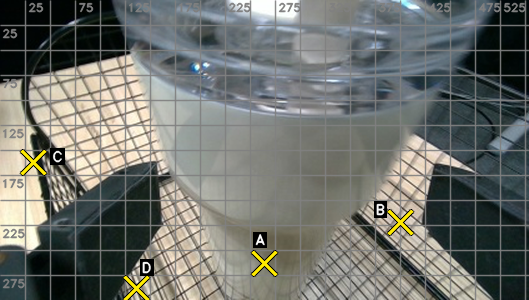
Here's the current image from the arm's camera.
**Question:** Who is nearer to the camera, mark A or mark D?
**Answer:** mark A

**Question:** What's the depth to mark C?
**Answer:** 0.297m

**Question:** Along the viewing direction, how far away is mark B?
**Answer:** 0.266m

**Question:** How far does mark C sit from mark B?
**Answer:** 0.394m

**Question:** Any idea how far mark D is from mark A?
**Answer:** 0.143m

